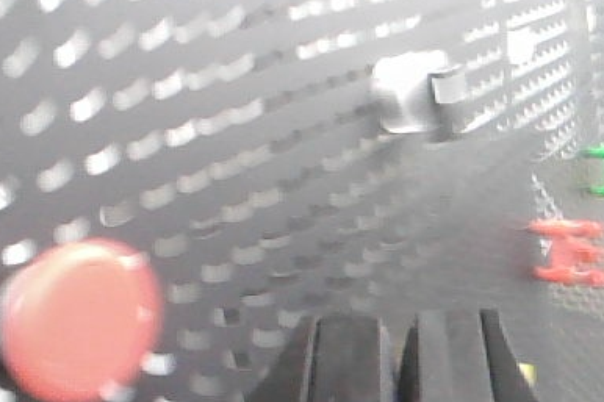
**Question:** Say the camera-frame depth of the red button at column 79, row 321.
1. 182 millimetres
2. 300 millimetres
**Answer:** 1. 182 millimetres

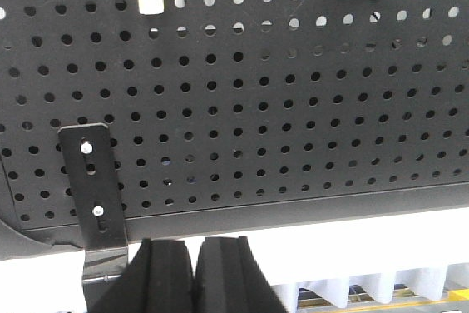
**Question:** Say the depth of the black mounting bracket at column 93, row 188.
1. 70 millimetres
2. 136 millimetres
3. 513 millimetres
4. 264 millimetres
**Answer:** 4. 264 millimetres

